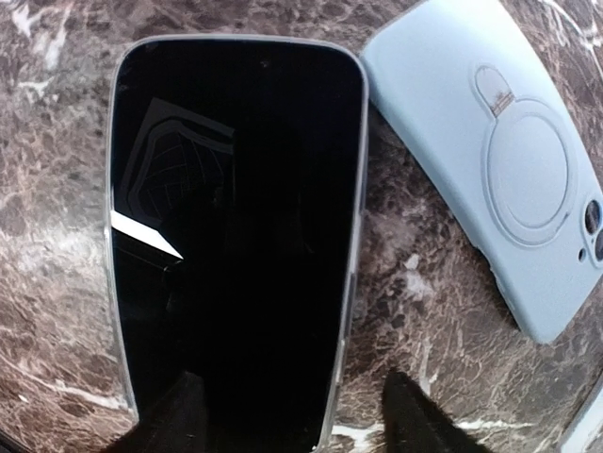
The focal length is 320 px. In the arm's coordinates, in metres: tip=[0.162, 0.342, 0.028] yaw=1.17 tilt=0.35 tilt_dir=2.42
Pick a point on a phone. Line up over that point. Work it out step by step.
Phone: at (237, 143)
Going straight down, the gripper lands at: (290, 373)
Gap right in the picture ≈ -0.015 m
Gap up in the picture ≈ 0.075 m
Picture right, in the arm's axes = (cos(yaw), sin(yaw)) = (cos(1.17), sin(1.17)) = (0.390, 0.921)
Picture up, in the arm's axes = (-sin(yaw), cos(yaw)) = (-0.921, 0.390)
Move = gap right × picture right + gap up × picture up = -0.015 × (0.390, 0.921) + 0.075 × (-0.921, 0.390) = (-0.075, 0.015) m
Goal = tip + move = (0.162, 0.342) + (-0.075, 0.015) = (0.087, 0.357) m
Distance to move = √((-0.075)² + 0.015²) = 0.076 m
Lined up before the move (within 0.02 m)? 0.076 ≥ 0.02, so no
